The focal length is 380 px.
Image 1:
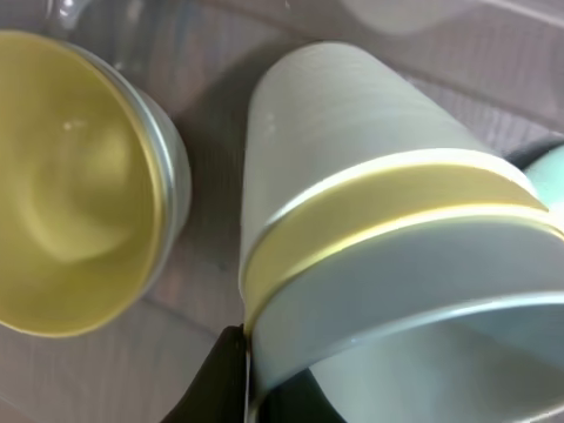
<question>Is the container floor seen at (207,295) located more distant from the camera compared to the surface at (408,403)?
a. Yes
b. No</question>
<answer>a. Yes</answer>
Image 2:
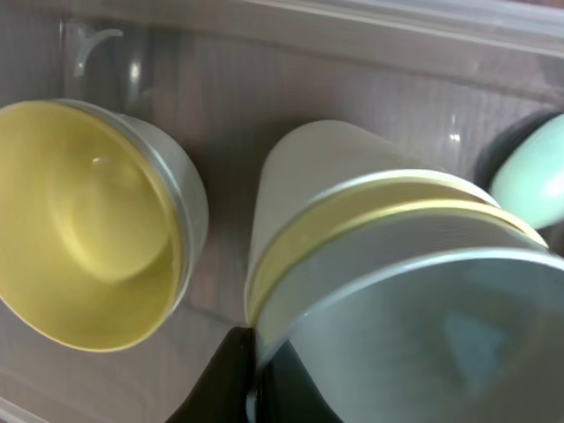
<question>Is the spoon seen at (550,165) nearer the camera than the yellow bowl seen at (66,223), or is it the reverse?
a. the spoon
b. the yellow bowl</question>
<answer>a. the spoon</answer>
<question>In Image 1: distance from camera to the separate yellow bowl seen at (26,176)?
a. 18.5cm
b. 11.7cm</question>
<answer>a. 18.5cm</answer>
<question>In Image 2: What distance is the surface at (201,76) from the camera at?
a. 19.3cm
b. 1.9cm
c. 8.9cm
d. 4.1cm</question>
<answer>a. 19.3cm</answer>
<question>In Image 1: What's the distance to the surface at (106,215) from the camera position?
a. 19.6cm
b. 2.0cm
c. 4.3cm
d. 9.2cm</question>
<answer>a. 19.6cm</answer>
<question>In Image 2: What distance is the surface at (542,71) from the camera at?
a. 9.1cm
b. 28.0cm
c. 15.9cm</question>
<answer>c. 15.9cm</answer>
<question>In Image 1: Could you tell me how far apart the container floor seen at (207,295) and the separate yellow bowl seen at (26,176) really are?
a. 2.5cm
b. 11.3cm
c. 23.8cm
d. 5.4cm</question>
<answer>b. 11.3cm</answer>
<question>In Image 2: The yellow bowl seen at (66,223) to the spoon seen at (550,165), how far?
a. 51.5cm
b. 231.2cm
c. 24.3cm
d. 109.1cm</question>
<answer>c. 24.3cm</answer>
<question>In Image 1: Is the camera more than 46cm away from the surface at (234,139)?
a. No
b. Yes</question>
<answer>a. No</answer>
